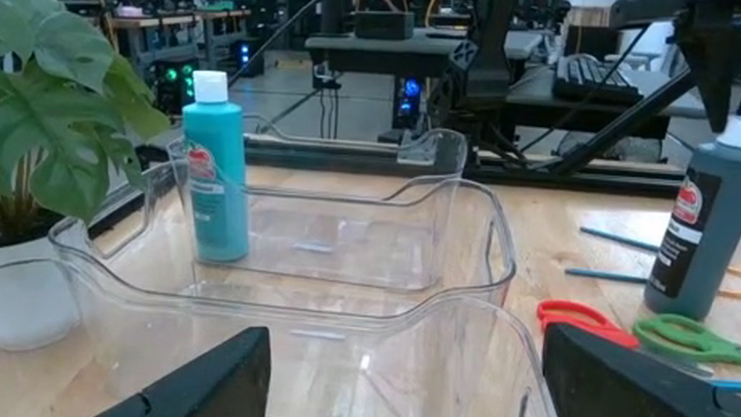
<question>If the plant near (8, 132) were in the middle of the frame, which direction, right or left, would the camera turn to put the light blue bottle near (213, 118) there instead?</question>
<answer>right</answer>
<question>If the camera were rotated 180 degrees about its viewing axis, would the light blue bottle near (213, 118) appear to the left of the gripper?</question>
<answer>no</answer>
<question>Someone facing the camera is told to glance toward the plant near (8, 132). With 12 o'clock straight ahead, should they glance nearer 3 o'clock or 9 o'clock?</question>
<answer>3 o'clock</answer>
